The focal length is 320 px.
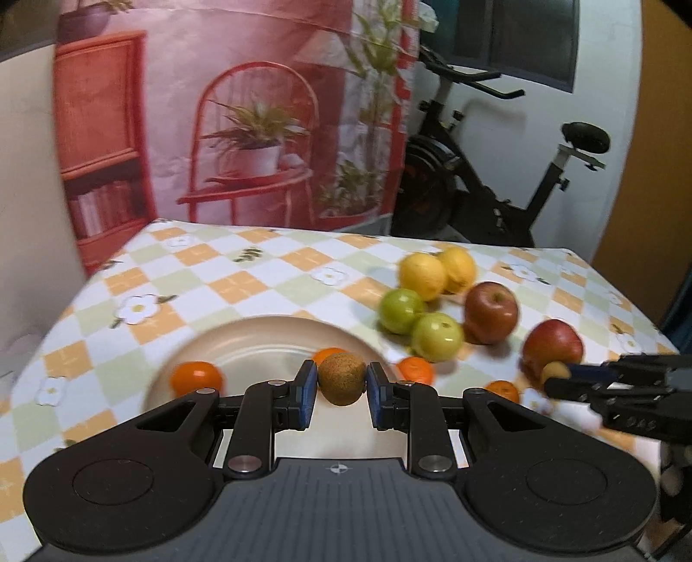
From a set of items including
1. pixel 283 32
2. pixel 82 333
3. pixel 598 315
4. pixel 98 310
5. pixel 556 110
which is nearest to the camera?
pixel 82 333

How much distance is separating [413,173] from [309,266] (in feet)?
3.817

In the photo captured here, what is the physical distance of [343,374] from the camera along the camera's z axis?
0.487 ft

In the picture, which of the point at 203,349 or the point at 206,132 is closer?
the point at 203,349

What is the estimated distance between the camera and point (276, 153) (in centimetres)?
87.8

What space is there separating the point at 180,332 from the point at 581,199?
1588 millimetres

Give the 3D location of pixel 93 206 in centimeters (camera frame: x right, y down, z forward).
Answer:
(-55.0, -18.9, 54.9)

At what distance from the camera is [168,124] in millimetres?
605

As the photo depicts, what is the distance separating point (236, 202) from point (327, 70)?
503 mm

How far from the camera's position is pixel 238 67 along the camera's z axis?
2.127 ft

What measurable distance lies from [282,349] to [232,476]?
233mm

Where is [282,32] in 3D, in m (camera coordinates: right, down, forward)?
(-0.159, -0.710, 0.669)

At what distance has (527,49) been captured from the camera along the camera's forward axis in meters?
1.089

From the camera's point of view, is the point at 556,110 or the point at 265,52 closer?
the point at 265,52

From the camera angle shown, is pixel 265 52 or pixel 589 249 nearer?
pixel 265 52

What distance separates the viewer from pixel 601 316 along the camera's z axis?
39.1 cm

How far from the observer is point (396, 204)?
1530mm

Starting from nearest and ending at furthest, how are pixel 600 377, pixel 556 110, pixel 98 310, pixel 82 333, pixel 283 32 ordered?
pixel 600 377, pixel 82 333, pixel 98 310, pixel 283 32, pixel 556 110

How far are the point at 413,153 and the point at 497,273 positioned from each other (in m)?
1.080

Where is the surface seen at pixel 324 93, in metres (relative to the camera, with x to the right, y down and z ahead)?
(-0.052, -0.626, 0.887)

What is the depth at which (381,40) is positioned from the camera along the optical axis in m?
0.920

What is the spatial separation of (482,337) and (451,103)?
157.2cm

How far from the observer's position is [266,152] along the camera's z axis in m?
0.853
